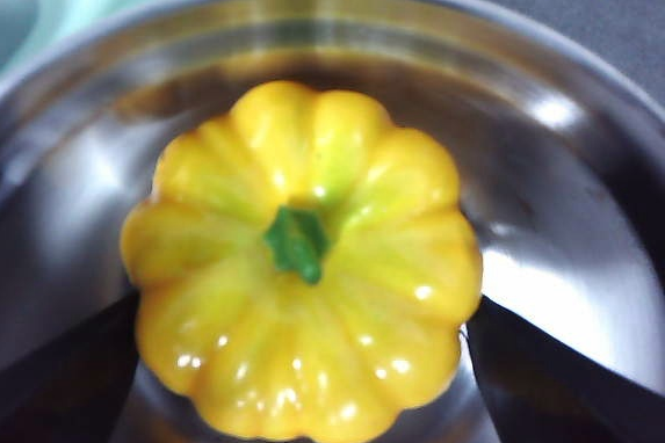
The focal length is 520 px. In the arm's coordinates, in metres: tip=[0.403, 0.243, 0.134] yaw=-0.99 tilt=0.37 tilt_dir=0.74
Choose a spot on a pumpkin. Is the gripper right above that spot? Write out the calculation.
Pumpkin: at (300, 267)
Spot straight below the gripper: (307, 308)
Offset right in the image ≈ 0.000 m
Offset up in the image ≈ 0.014 m
Image right, in the arm's axes = (cos(yaw), sin(yaw)) = (cos(-0.99), sin(-0.99)) = (0.549, -0.836)
Image up, in the arm's axes = (-sin(yaw), cos(yaw)) = (0.836, 0.549)
Move = offset right × image right + offset up × image up = 0.000 × (0.549, -0.836) + 0.014 × (0.836, 0.549) = (0.012, 0.008) m
Goal = tip + move = (0.403, 0.243) + (0.012, 0.008) = (0.415, 0.251) m
Distance to move = √(0.012² + 0.008²) = 0.014 m
Lined up (within 0.02 m)? 0.014 < 0.02, so yes
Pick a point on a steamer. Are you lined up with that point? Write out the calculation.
Steamer: at (572, 255)
Spot straight below the gripper: (307, 308)
Offset right in the image ≈ 0.073 m
Offset up in the image ≈ 0.009 m
Image right, in the arm's axes = (cos(yaw), sin(yaw)) = (cos(-0.99), sin(-0.99)) = (0.549, -0.836)
Image up, in the arm's axes = (-sin(yaw), cos(yaw)) = (0.836, 0.549)
Move = offset right × image right + offset up × image up = 0.073 × (0.549, -0.836) + 0.009 × (0.836, 0.549) = (0.048, -0.056) m
Goal = tip + move = (0.403, 0.243) + (0.048, -0.056) = (0.451, 0.187) m
Distance to move = √(0.048² + (-0.056)²) = 0.074 m
Lined up (within 0.02 m)? 0.074 ≥ 0.02, so no
